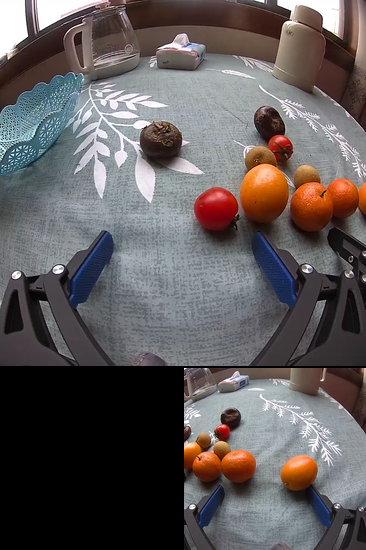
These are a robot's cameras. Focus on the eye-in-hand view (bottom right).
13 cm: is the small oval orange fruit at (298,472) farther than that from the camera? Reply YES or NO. NO
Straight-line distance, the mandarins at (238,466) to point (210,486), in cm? Somewhere around 5.6 cm.
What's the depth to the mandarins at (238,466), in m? 0.093 m from the camera.
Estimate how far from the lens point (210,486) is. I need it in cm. 10.4 cm, roughly.
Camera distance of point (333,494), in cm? Somewhere near 10.6 cm.
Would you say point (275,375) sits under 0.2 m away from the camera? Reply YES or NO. NO
